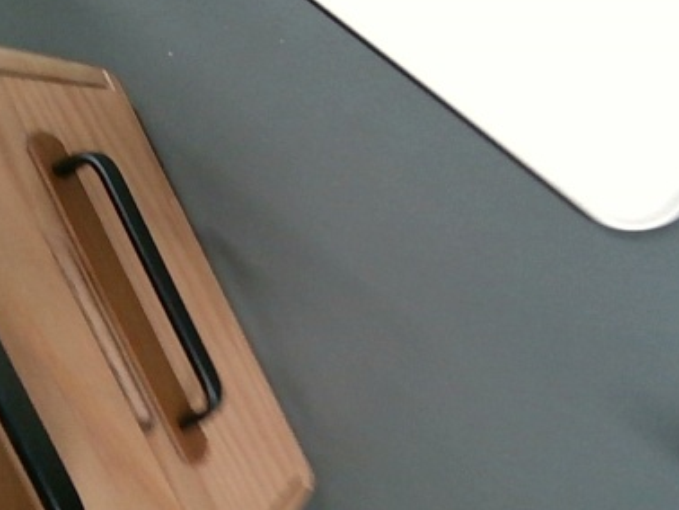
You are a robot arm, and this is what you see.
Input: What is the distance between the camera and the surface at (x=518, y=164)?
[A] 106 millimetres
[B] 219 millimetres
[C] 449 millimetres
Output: C
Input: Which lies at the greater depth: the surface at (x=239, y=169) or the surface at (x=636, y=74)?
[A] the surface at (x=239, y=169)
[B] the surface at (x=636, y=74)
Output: A
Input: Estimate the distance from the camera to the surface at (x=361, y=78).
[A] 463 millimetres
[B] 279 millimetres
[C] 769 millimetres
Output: A
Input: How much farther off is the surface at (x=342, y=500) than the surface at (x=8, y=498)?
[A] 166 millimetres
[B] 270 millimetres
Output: B
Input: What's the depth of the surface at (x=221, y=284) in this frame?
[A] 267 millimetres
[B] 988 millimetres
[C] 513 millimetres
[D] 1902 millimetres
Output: C
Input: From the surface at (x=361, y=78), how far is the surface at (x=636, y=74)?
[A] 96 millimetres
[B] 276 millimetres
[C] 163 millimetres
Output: C
